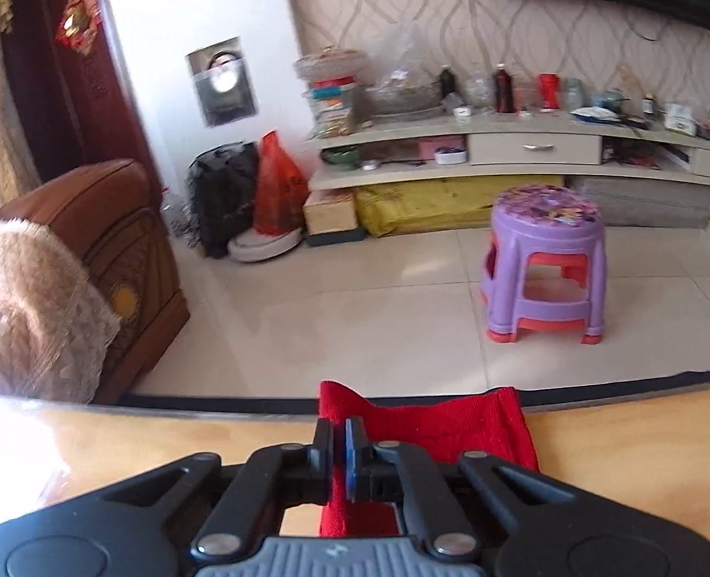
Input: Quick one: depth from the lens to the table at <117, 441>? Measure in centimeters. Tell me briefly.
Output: Approximately 20.6 centimeters.
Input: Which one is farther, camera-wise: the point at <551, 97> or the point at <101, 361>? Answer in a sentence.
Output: The more distant is the point at <551, 97>.
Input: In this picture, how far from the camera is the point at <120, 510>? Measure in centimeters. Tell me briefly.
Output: 5.6 centimeters from the camera.
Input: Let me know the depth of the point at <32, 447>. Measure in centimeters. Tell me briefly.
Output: 20.7 centimeters.
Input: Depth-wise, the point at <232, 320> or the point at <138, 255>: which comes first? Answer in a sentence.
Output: The point at <138, 255> is closer to the camera.
